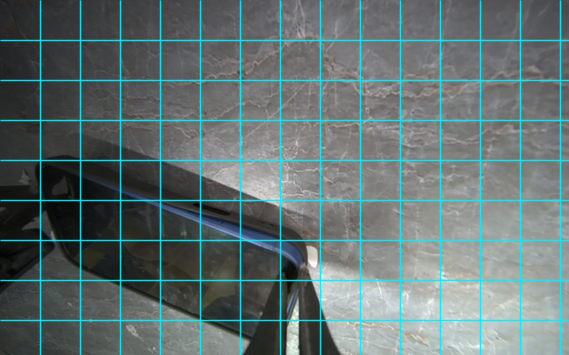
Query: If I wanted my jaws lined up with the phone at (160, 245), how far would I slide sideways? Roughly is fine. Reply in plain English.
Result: 7 centimeters left to line up with the phone at (160, 245).
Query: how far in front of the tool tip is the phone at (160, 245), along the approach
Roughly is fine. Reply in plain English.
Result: 2 centimeters from the fingertips.
